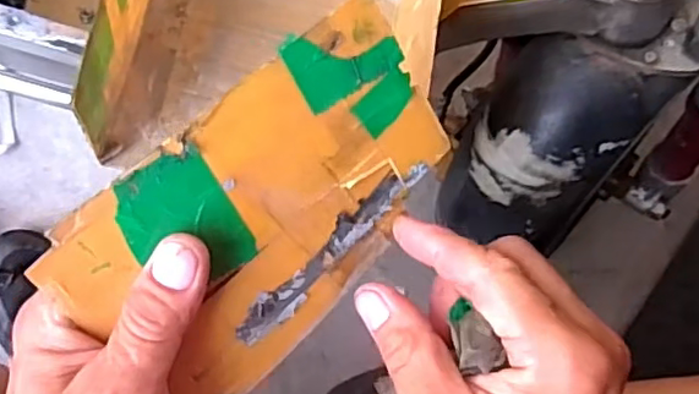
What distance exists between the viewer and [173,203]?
0.259 meters

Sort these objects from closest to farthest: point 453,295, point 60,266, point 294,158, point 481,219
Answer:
1. point 60,266
2. point 294,158
3. point 453,295
4. point 481,219

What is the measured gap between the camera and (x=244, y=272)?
0.912ft

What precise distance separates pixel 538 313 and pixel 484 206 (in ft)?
0.989

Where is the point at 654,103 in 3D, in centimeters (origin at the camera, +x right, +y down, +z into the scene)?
(21.1, -6.5, 51.1)

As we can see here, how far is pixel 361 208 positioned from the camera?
0.298m

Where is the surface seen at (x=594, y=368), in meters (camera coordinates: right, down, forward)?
(0.088, 0.062, 0.261)

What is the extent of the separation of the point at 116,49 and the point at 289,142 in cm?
21.7

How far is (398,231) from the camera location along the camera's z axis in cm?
31.0

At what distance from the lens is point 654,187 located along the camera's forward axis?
664 mm

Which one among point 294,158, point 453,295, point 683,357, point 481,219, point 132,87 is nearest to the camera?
point 294,158

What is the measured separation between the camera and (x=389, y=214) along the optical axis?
310 mm

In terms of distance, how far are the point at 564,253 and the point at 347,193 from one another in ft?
1.915

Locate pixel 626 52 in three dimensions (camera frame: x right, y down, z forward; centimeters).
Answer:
(18.6, -9.8, 49.5)

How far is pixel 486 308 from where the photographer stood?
279 millimetres

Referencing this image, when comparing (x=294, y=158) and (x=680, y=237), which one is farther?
(x=680, y=237)

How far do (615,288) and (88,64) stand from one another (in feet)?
2.147

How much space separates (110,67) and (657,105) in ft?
1.225

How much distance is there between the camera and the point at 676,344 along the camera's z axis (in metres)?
0.805

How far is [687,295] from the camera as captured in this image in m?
0.825

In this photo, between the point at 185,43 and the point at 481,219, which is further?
the point at 481,219
